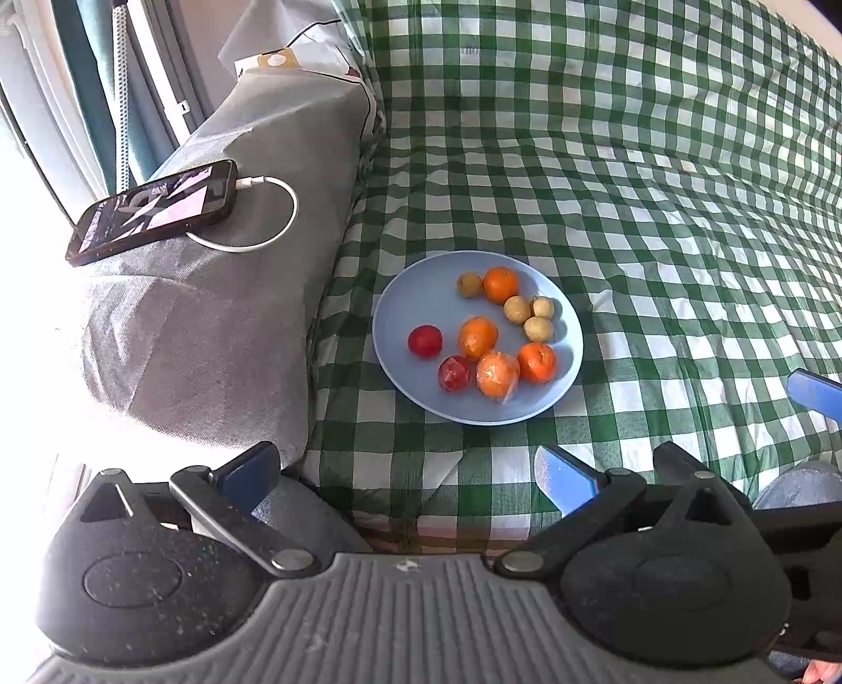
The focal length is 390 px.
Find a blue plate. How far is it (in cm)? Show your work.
Position in the image: (422, 293)
Edges: (373, 338), (582, 338)
Size in pixels = 582 - 373 = 209 px
True size: about 19.6 cm
Distance = focal length * true size / size in pixels = 390 * 19.6 / 209 = 36.6 cm
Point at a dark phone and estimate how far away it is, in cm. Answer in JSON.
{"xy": [188, 200], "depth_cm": 24.7}
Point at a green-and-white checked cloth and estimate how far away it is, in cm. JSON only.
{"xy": [653, 153], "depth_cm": 55.5}
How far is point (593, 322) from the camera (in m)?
0.380
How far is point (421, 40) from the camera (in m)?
0.490
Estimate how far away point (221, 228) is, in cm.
25.6
